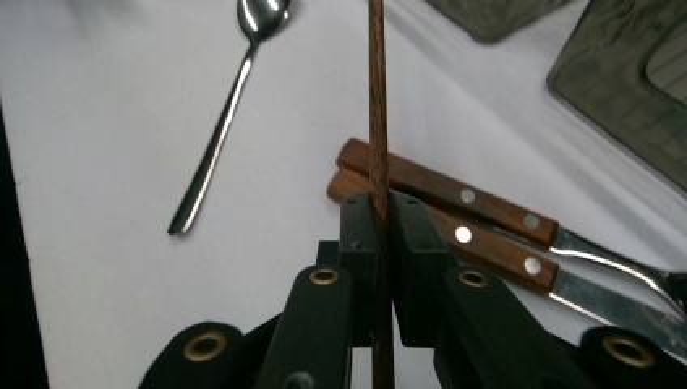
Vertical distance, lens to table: 14.4 cm.
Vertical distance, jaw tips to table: 4.2 cm.
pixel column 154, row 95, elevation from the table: 0.0 cm.
